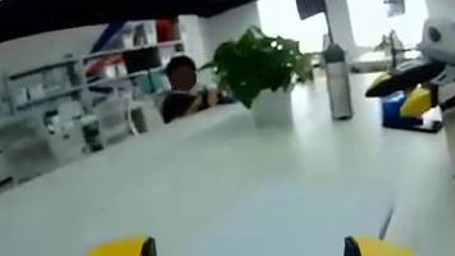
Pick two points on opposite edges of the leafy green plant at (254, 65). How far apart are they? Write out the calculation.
Real span: about 27.9 cm
Edges: (220, 82), (297, 45)
Apparent span = sqrt((297 - 220)^2 + (82 - 45)^2) = 85 px
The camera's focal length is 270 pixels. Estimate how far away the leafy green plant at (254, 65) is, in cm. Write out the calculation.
Distance from the camera = focal length * real span / apparent span = 270 * 27.9 / 85 = 88.6 cm
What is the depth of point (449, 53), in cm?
29.3
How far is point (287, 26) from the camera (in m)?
5.632
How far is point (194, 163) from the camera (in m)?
0.712
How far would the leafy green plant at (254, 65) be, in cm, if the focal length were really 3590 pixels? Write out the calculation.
Distance from the camera = focal length * real span / apparent span = 3590 * 27.9 / 85 = 1178.4 cm
